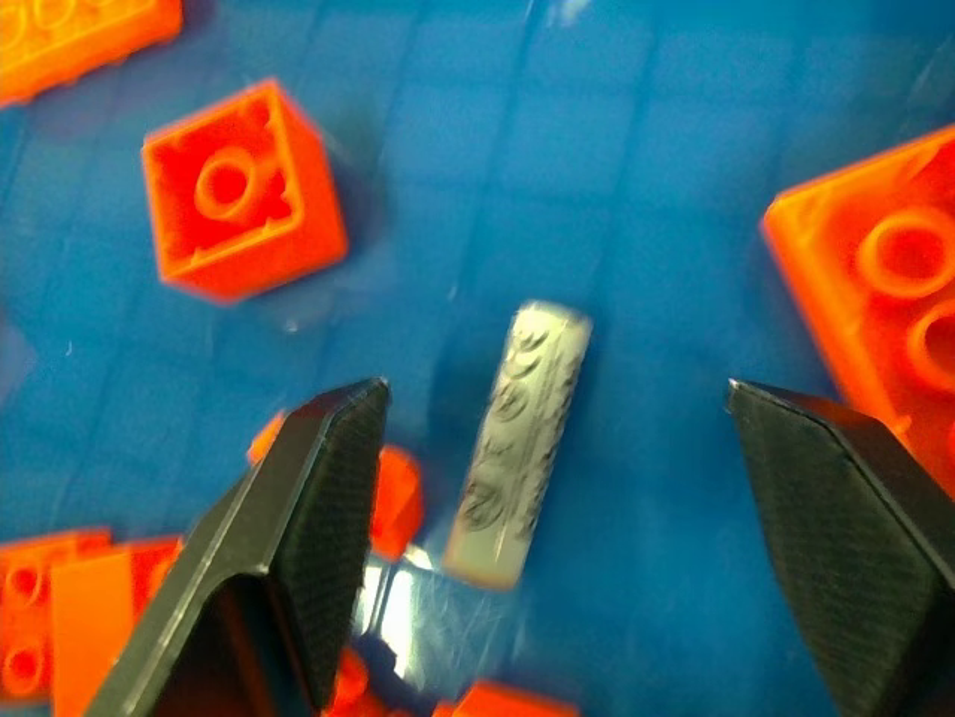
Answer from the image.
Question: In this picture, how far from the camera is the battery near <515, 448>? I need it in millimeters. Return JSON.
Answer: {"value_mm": 107}

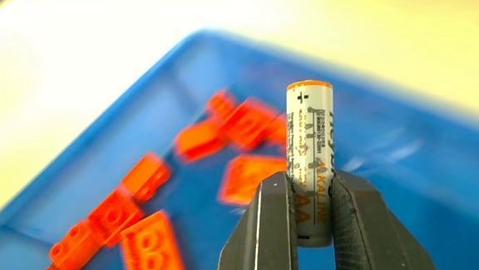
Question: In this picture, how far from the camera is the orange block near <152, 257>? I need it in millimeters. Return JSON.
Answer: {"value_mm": 205}

